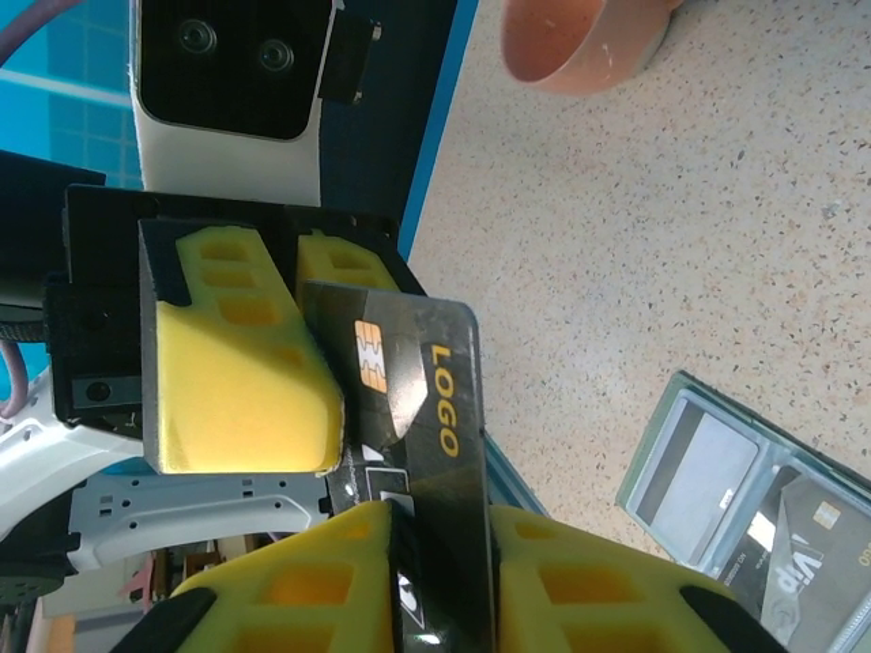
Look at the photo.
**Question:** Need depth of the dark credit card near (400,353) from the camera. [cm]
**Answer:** 7.8cm.

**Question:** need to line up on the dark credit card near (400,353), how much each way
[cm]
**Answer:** 0.7cm left, 3.5cm up.

